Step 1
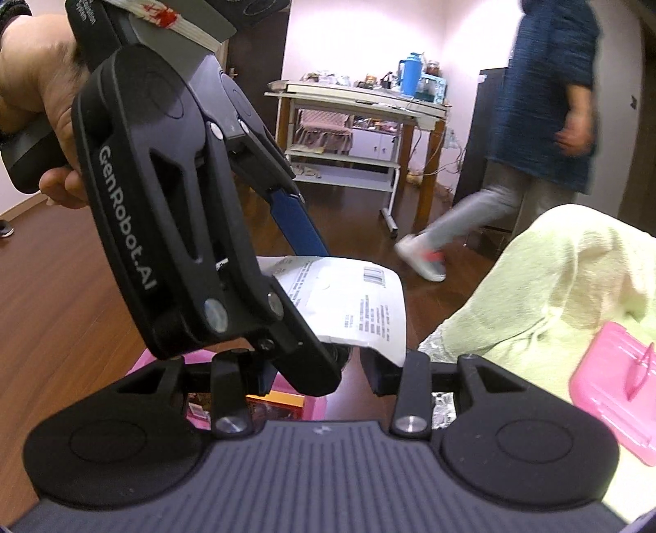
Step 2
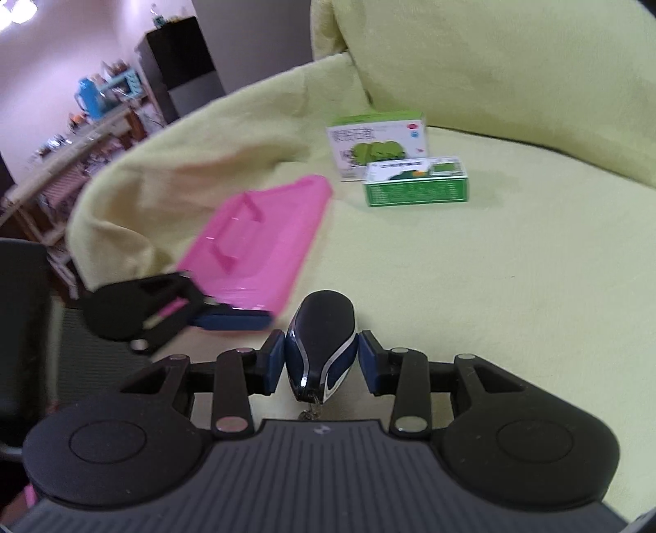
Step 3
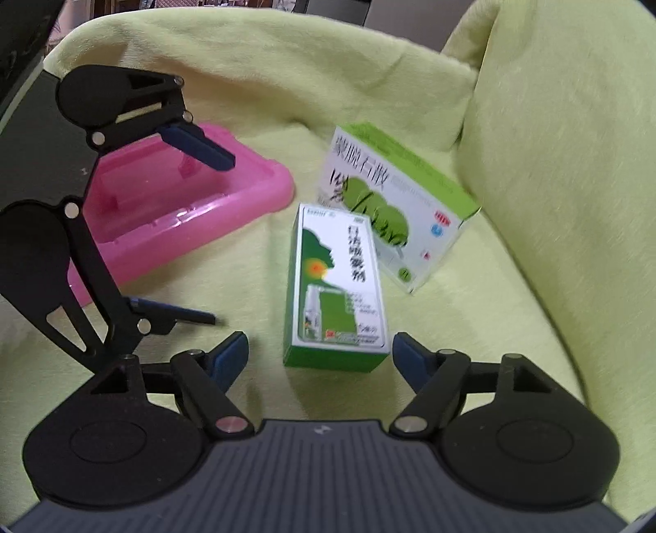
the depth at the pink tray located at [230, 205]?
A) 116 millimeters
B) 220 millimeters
B
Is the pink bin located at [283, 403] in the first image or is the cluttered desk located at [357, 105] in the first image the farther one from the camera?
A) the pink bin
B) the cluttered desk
B
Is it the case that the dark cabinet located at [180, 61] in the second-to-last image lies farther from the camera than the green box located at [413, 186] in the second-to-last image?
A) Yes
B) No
A
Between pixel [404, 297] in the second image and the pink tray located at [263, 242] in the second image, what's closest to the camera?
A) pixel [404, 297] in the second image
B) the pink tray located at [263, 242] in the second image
A
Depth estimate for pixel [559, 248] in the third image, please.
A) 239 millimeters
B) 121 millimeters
A
